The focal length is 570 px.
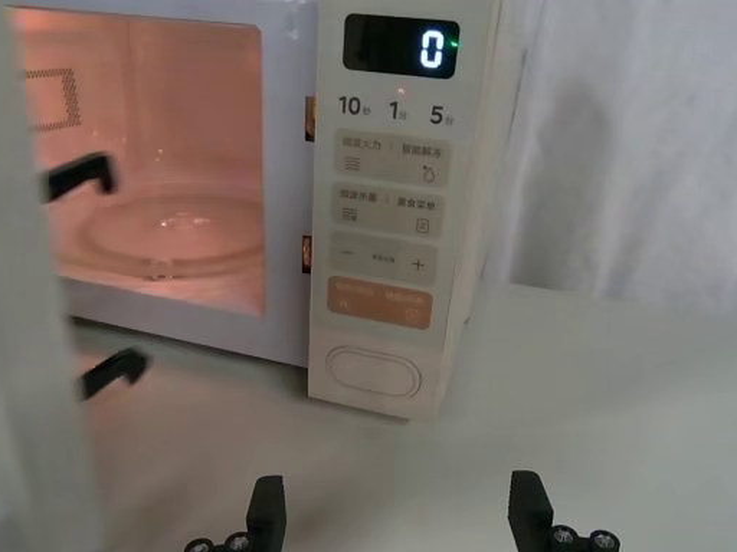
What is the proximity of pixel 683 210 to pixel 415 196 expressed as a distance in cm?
42.8

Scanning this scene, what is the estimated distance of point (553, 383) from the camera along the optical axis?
0.41m

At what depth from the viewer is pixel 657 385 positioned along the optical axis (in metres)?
0.42

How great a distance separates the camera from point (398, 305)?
1.019ft

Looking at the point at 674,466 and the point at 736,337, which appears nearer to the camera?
the point at 674,466

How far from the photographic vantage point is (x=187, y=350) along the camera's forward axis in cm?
41.3

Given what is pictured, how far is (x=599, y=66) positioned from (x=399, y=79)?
38.3cm

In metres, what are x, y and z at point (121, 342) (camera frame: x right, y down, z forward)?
(-0.181, 0.049, 0.414)

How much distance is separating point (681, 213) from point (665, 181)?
1.51 inches

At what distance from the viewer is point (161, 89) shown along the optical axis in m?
0.63

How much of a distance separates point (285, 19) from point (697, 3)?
0.45 m

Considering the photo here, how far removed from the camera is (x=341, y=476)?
12.30 inches

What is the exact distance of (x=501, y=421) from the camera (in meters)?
0.37

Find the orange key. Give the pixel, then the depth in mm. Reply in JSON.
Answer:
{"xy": [379, 304], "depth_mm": 313}

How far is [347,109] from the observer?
0.912 feet

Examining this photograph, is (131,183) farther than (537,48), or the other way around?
(131,183)

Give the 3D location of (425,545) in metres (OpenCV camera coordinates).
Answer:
(0.028, 0.134, 0.274)

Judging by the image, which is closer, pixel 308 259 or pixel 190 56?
pixel 308 259
